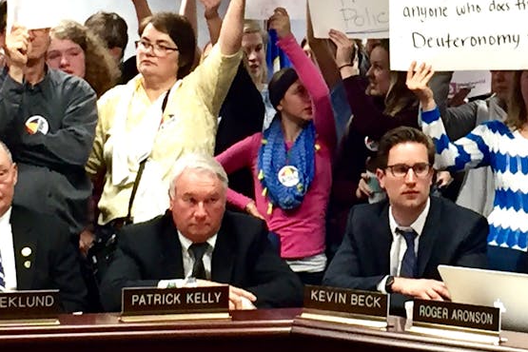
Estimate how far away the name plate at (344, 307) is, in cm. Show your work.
Endpoints: (303, 300), (388, 311)
Physical size ≈ 18.6 cm
Apparent size = √((388 − 303)² + (311 − 300)²) = 86 px
Focal length ≈ 1600 px
Depth = focal length × physical size / apparent size = 1600 × 18.6 / 86 = 346.0 cm
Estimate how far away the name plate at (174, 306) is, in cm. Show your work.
Endpoints: (121, 305), (229, 301)
Physical size ≈ 23.0 cm
Apparent size = √((229 − 121)² + (305 − 301)²) = 108 px
Depth = focal length × physical size / apparent size = 1600 × 23.0 / 108 = 340.7 cm
